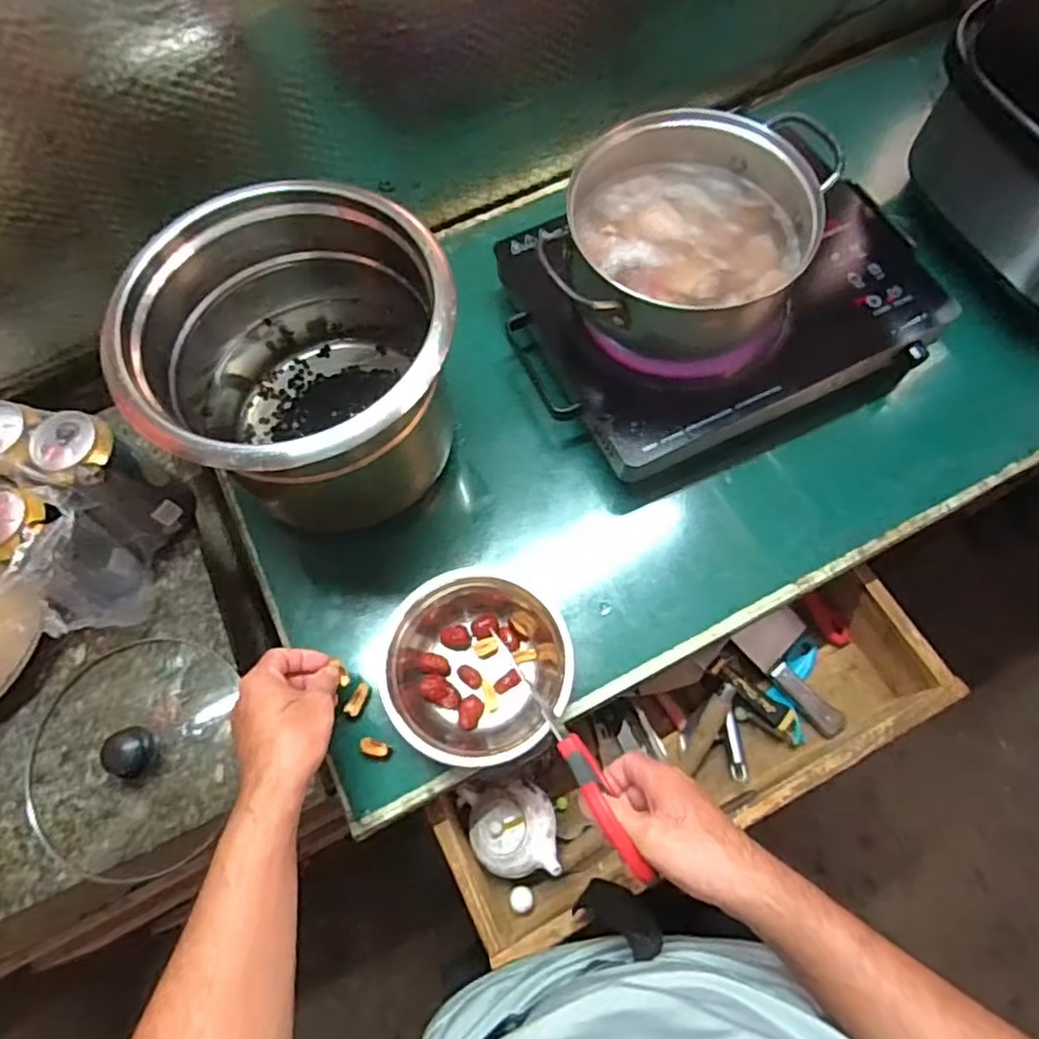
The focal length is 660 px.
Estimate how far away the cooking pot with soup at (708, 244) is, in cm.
62.6
